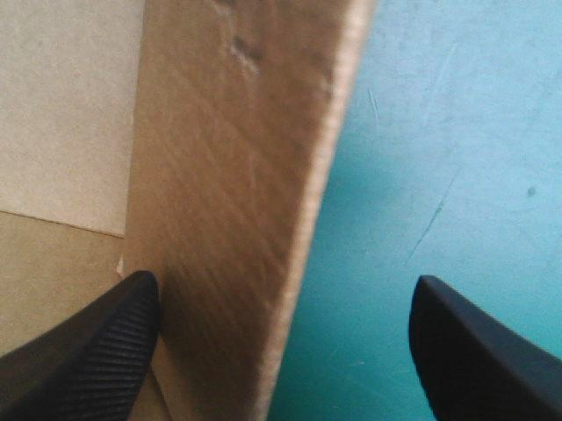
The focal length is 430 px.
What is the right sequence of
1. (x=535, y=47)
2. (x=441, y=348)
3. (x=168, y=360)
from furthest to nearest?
(x=535, y=47)
(x=168, y=360)
(x=441, y=348)

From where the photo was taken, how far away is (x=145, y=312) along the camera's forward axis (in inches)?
4.35

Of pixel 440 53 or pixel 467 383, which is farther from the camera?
pixel 440 53

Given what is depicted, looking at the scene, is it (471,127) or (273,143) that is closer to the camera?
(273,143)

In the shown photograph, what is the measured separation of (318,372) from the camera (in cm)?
20.2

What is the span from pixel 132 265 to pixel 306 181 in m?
0.11

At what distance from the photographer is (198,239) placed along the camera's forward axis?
10.8cm

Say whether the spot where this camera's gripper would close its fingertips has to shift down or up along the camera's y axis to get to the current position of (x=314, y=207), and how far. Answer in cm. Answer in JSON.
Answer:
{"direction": "up", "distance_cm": 2.9}

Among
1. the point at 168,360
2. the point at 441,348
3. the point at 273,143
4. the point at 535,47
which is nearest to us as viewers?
the point at 273,143

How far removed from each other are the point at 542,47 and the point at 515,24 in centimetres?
1.4

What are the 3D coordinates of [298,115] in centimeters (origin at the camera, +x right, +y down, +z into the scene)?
(0.3, -1.3, 7.4)

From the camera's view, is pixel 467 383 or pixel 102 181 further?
pixel 102 181

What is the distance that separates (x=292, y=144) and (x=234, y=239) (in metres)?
0.03

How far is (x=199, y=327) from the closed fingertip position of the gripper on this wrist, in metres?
0.03

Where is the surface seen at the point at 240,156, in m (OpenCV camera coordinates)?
(-0.008, -0.007, 0.089)

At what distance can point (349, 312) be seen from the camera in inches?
7.63

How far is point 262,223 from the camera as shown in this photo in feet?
0.27

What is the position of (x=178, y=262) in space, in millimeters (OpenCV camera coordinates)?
(-27, 20, 119)

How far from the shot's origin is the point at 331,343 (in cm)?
19.8

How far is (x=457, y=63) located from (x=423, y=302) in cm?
10.0

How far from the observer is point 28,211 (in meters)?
0.19

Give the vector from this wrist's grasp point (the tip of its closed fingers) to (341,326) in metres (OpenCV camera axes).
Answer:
(0.026, 0.029, 0.073)

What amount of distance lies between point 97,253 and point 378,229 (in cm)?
11.7

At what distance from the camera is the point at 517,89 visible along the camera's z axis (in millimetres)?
168

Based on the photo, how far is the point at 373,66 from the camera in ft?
0.55

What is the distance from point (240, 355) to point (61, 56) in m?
0.14

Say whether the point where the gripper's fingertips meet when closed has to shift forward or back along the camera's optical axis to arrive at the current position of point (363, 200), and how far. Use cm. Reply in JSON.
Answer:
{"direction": "forward", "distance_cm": 5.8}
